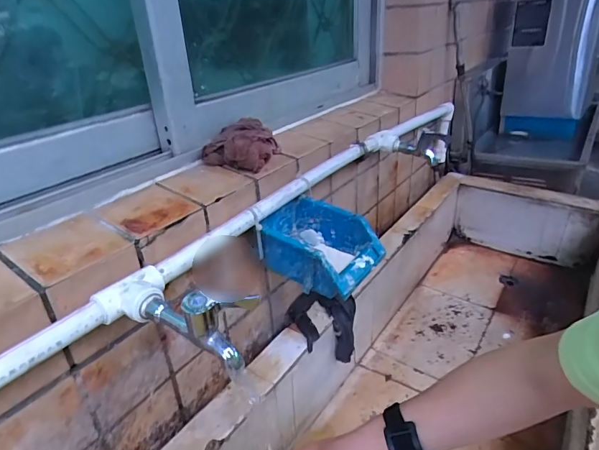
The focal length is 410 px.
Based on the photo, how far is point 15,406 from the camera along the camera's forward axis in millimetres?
390

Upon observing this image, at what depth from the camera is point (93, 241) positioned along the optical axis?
45.4cm

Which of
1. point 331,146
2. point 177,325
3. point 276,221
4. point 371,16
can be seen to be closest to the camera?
point 177,325

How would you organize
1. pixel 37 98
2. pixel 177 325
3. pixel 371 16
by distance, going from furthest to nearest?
pixel 371 16 → pixel 37 98 → pixel 177 325

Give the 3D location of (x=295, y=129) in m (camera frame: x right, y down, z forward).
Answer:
(-0.008, -0.190, 0.811)

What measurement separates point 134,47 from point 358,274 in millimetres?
444

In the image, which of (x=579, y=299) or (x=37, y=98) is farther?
(x=579, y=299)

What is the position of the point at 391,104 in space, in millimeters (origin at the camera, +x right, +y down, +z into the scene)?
(219, -288, 986)

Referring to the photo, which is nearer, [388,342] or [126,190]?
[126,190]

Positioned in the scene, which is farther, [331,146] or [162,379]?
[331,146]

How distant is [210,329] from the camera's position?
0.366 metres

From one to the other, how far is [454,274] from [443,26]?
2.196 ft

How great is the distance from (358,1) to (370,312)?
78.2 centimetres

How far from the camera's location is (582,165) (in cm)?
122.2

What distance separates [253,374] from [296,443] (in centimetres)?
20.0

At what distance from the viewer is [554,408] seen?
1.329ft

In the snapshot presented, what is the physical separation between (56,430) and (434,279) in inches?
38.12

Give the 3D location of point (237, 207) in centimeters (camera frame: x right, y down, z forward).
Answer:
(-8.9, -2.5, 58.8)

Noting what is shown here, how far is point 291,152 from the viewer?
0.710 meters

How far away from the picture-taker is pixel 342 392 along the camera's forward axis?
2.705ft

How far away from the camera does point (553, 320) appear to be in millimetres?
975

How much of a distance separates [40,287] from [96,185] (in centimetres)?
18.4

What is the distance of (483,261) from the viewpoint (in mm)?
1212
